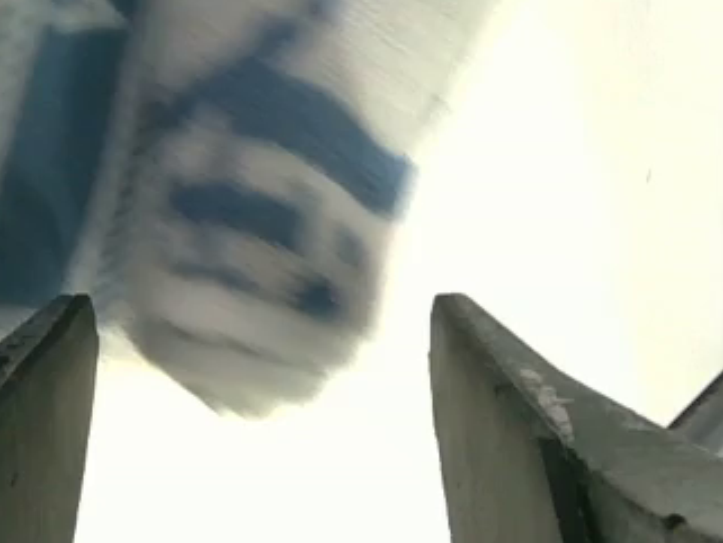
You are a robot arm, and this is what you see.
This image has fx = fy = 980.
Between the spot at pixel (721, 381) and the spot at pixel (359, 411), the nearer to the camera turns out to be the spot at pixel (359, 411).
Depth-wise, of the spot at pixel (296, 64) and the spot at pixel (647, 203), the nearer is the spot at pixel (296, 64).
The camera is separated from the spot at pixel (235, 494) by 21 cm.
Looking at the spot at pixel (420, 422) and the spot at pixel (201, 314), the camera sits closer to the spot at pixel (201, 314).
